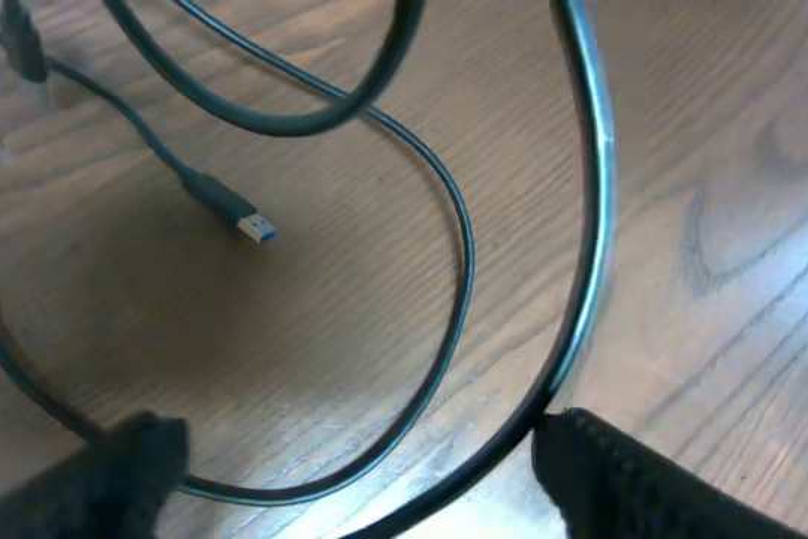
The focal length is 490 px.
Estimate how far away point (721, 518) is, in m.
0.057
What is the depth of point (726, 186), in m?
0.271
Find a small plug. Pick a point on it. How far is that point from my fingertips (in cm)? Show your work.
Where the fingertips would meet: at (356, 442), depth ≈ 9.5 cm
Small plug: at (20, 54), depth ≈ 21.6 cm
Forward = object depth - fingertip depth = 21.6 - 9.5 = 12.1 cm
Right of the fingertips ≈ -15.2 cm
Down from the fingertips ≈ -13.1 cm
Total distance = √(forward² + right² + down²) = √(12.1² + (-15.2)² + (-13.1)²) = 23.4 cm
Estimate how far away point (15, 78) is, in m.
0.213
